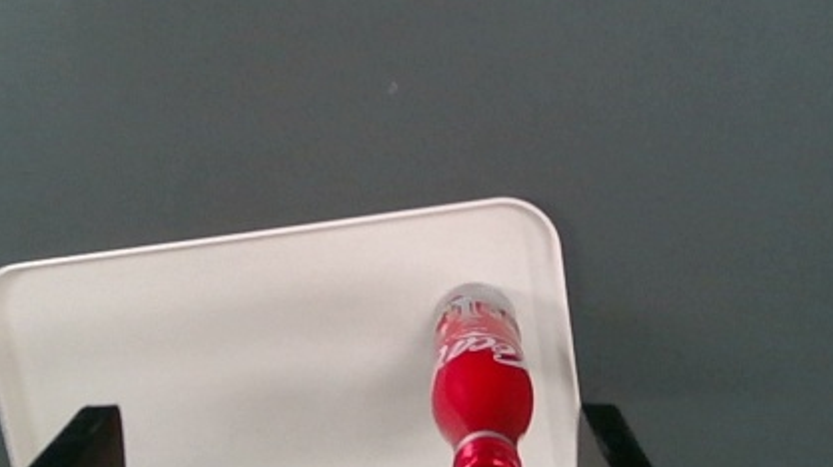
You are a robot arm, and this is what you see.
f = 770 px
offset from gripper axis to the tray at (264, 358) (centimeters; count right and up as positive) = (-7.5, -12.4)
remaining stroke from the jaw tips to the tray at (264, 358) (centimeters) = 33.6
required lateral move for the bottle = right
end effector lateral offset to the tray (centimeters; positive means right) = -7.5
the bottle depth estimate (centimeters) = 36.4
